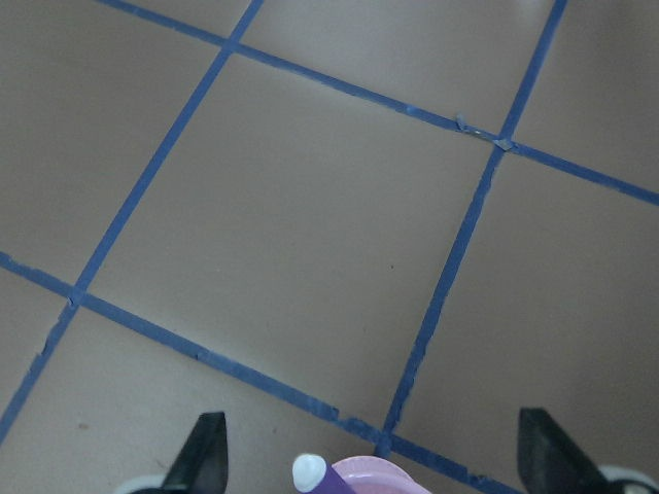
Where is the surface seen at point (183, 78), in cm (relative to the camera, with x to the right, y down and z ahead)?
(-12.6, -14.5, 40.6)

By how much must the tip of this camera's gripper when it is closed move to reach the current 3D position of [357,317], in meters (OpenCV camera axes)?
(0.007, -0.006, 0.198)

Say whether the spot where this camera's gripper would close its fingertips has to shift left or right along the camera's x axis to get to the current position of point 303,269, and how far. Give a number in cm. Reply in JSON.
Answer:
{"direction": "left", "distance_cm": 3.5}

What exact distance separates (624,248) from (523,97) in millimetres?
144

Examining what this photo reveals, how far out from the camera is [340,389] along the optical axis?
1.138ft

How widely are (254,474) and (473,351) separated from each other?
7.06 inches

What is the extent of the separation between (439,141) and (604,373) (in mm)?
213

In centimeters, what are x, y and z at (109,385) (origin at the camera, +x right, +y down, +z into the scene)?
(-16.4, 10.1, 35.1)

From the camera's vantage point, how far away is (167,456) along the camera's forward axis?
34.0cm

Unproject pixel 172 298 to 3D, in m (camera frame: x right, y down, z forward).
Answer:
(-0.122, 0.038, 0.364)

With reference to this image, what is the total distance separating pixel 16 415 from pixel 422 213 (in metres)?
0.338

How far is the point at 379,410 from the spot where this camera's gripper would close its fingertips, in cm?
19.3

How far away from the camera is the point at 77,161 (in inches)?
15.41

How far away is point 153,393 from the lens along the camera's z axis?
35.0cm

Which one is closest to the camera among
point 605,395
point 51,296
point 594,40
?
point 605,395

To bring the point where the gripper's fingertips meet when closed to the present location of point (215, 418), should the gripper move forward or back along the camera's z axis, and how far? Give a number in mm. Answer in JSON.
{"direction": "back", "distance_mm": 21}

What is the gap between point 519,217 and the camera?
0.371m

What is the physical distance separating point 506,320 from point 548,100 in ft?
0.612

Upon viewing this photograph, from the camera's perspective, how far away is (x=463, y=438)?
33.8 cm

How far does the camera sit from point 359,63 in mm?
405

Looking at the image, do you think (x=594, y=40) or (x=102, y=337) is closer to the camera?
(x=102, y=337)

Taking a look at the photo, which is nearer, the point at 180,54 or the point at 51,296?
the point at 51,296

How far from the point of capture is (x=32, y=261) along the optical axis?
0.374 metres

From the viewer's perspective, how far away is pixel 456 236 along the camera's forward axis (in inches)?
14.55

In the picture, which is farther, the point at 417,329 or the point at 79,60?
the point at 79,60

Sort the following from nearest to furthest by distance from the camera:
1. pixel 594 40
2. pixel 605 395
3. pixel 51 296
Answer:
1. pixel 605 395
2. pixel 51 296
3. pixel 594 40

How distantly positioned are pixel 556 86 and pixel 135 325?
0.388 m
